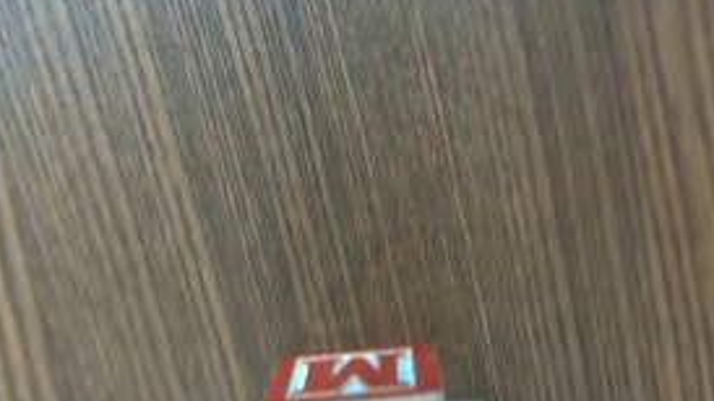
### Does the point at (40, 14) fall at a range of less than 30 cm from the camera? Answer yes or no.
yes

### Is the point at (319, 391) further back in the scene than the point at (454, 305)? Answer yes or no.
no

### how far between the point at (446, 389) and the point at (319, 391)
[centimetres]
approximately 3.5 cm

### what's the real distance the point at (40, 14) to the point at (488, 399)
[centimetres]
approximately 11.4 cm

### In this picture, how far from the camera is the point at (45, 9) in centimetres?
approximately 15.8 cm

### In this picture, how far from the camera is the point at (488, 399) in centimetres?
approximately 16.8 cm

